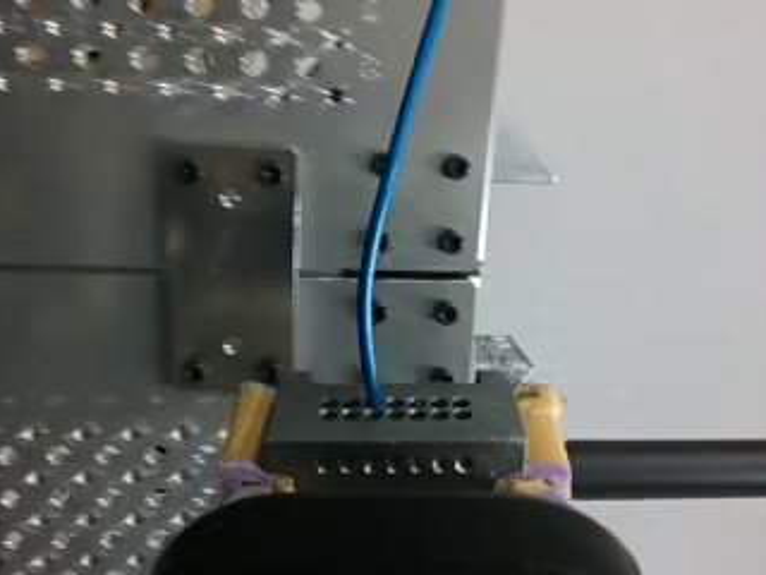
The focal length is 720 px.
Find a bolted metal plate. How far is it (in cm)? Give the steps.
Pixel: (228, 269)
Edges: (227, 147), (227, 389)
Size in the image = 389 - 147 = 242 px
Real size ~ 9.7 cm
Distance from the camera = focal length * real size / size in the image = 720 * 9.7 / 242 = 28.9 cm
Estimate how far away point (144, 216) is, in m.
0.281
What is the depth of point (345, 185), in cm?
28.4
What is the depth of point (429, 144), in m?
0.283
